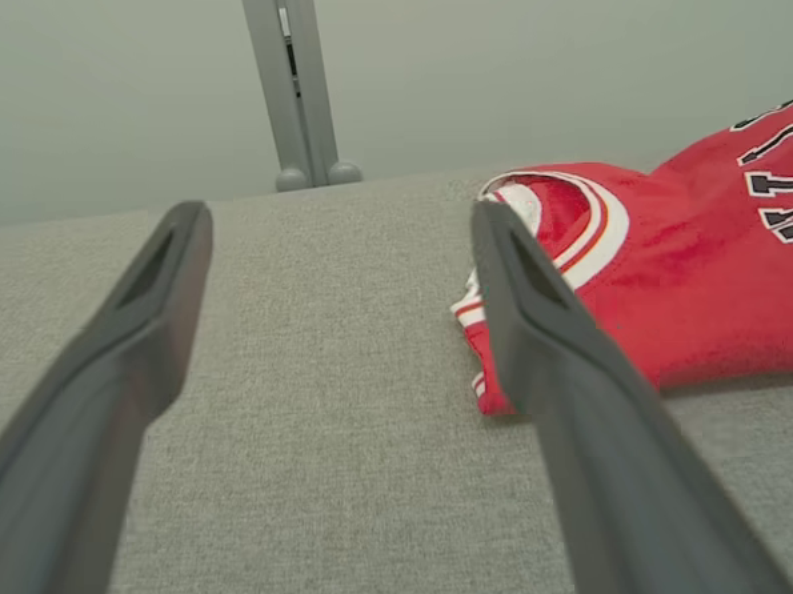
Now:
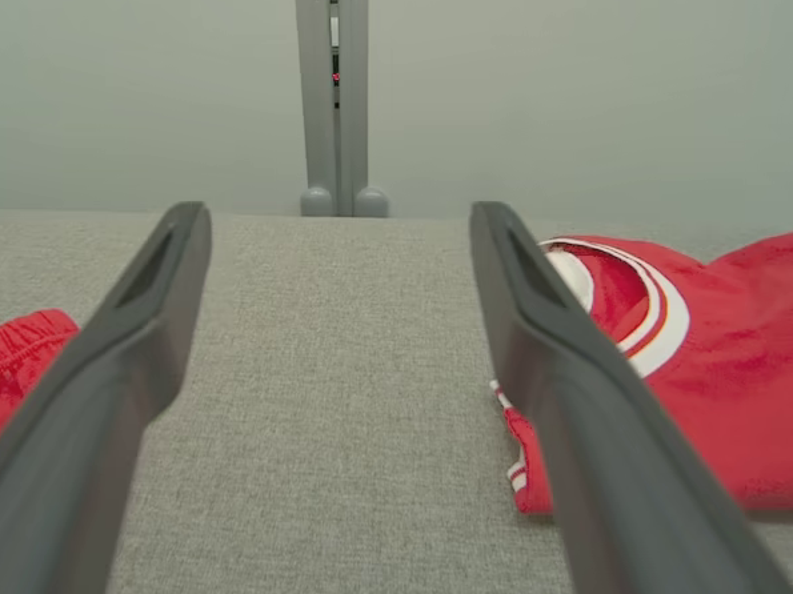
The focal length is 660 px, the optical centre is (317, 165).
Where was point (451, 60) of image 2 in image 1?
[400, 25]
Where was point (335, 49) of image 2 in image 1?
[287, 39]
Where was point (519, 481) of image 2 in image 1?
[480, 388]
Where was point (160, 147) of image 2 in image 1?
[132, 151]
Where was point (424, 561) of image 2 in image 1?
[401, 472]
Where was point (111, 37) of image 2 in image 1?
[67, 51]
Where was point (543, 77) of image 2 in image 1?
[490, 29]
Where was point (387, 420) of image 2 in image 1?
[359, 356]
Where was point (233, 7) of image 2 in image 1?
[182, 4]
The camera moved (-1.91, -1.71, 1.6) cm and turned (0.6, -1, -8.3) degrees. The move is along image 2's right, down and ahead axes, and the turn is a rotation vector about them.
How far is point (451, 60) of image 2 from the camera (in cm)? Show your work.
Same point in image 1: (400, 25)
Lens distortion: small
Corrected for the turn = (400, 25) rotated by (-0.6, 1, 8.3) degrees = (430, 46)
Shift in x = 430 − 451 = -21 px
Pixels from centre = 430 − 317 = 113 px
Depth = (focal length × move right − pixels from centre × move ahead) / shift = (660 × (-1.91) − 113 × 1.6) / (-21) = (-1260.6 − 180.8) / (-21) = -1441.4 / (-21) = 68.6 cm
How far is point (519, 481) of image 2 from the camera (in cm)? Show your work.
Same point in image 1: (480, 388)
Lens distortion: small
Corrected for the turn = (480, 388) rotated by (-0.6, 1, 8.3) degrees = (458, 419)
Shift in y = 419 − 481 = -62 px
Pixels from centre = 419 − 165 = 254 px
Depth = (focal length × move down − pixels from centre × move ahead) / shift = (660 × (-1.71) − 254 × 1.6) / (-62) = (-1128.6 − 406.4) / (-62) = -1535 / (-62) = 24.8 cm
